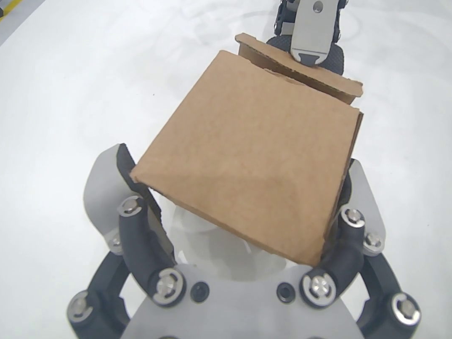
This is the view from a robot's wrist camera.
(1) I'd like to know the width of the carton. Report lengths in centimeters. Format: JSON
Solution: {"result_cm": 8.5}
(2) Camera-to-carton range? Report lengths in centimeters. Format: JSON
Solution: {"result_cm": 9.0}
